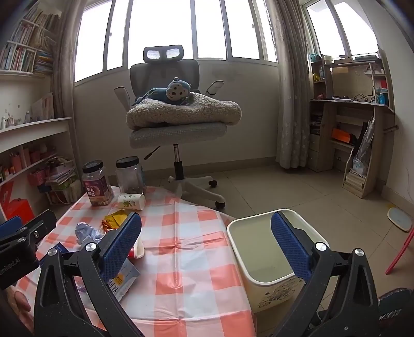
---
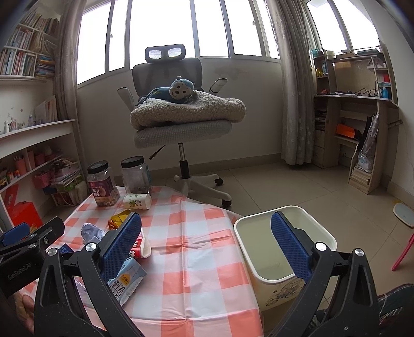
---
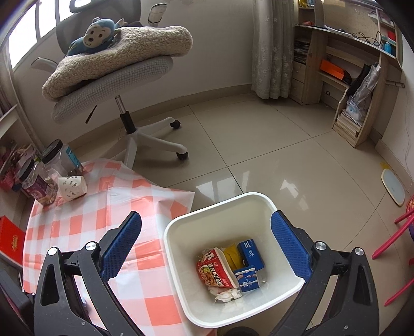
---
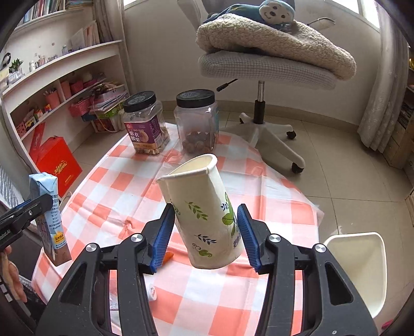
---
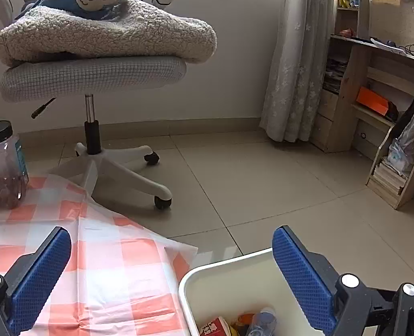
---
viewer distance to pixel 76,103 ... 44.0 inches
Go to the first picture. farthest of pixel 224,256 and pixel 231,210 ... pixel 231,210
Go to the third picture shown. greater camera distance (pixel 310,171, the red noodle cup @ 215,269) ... pixel 310,171
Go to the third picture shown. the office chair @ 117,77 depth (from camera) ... 13.9 inches
